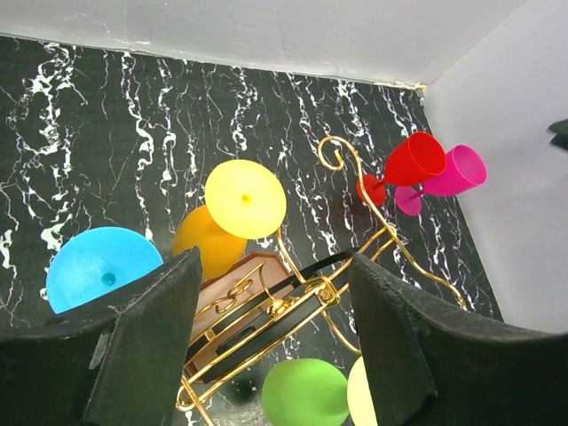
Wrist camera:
Depth-wise, of the spot at pixel (453, 404) and the spot at pixel (46, 210), the nearer is the spot at pixel (453, 404).
Measured from the camera, the spot at pixel (495, 278) is 79 centimetres away.
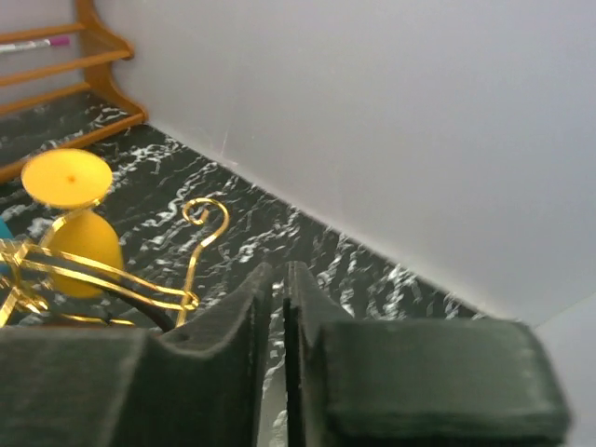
Depth-wise, of the spot at pixel (526, 74) and the spot at pixel (298, 139), the nearer is the spot at pixel (526, 74).
Measured from the camera, the spot at pixel (478, 47) is 54 centimetres away.
